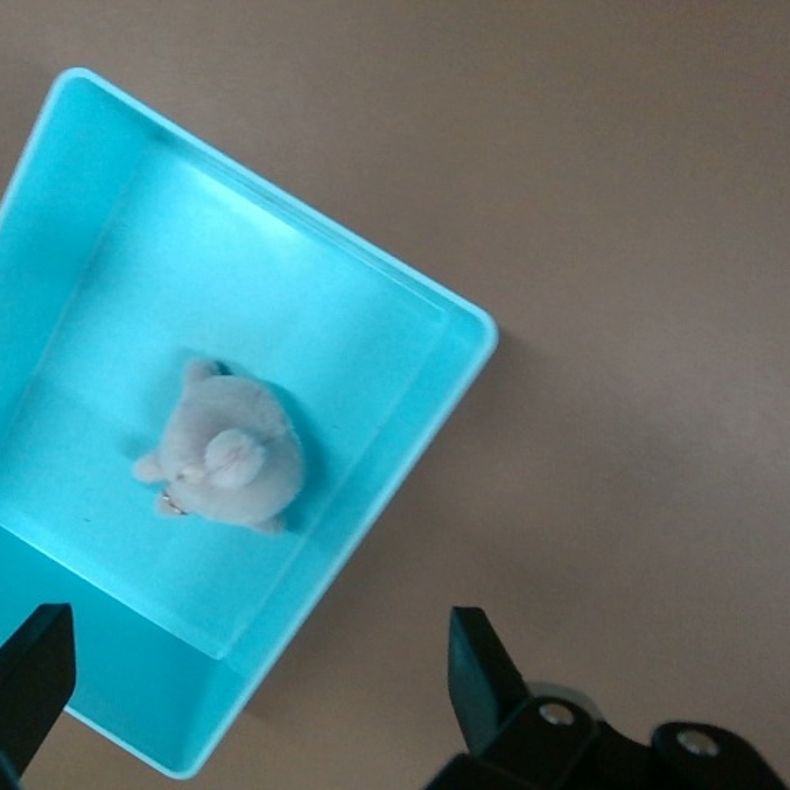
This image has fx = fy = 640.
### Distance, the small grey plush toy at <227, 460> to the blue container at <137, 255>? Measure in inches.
6.2 in

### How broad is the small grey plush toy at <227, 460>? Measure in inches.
3.4 in

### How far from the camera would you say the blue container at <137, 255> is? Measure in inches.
16.2 in

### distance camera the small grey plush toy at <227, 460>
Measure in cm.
34.7 cm

